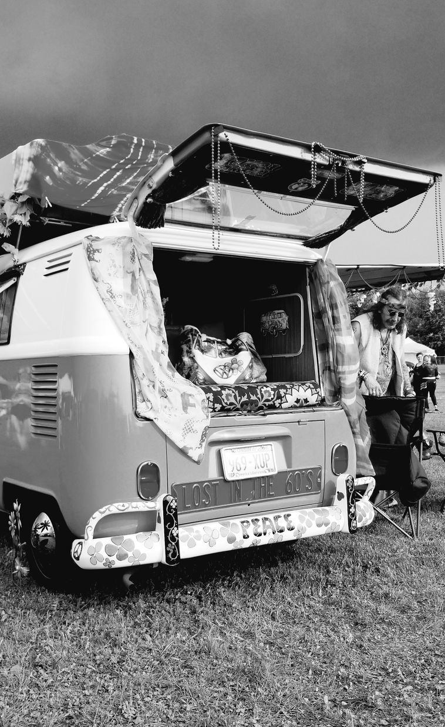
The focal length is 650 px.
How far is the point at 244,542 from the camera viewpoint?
366cm

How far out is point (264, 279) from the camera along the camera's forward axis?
501 cm

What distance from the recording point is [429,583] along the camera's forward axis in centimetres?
411

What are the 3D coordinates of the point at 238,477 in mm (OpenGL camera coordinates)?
(90, -659, -3793)

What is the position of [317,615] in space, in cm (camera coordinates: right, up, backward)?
(53, -142, -368)

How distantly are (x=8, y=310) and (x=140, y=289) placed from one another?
1123mm

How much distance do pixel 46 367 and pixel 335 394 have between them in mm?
1963

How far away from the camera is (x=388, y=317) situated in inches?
215

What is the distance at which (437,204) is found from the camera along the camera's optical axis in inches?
161

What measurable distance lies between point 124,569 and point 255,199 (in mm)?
2325

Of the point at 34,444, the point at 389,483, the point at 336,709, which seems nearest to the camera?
the point at 336,709

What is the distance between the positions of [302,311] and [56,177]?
75.6 inches

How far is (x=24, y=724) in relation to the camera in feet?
8.42

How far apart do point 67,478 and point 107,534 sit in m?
0.36

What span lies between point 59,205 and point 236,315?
1.82 metres

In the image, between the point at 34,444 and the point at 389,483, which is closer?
the point at 34,444

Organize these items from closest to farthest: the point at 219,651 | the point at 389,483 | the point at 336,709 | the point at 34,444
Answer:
the point at 336,709
the point at 219,651
the point at 34,444
the point at 389,483

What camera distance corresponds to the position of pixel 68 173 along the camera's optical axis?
177 inches

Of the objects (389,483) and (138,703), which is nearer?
(138,703)

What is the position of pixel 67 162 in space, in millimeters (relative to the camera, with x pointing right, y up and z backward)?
(-1083, 1408, -4584)

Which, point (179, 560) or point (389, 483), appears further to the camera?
point (389, 483)

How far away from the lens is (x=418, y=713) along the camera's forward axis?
8.73 ft

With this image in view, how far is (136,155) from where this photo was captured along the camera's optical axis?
5357 mm
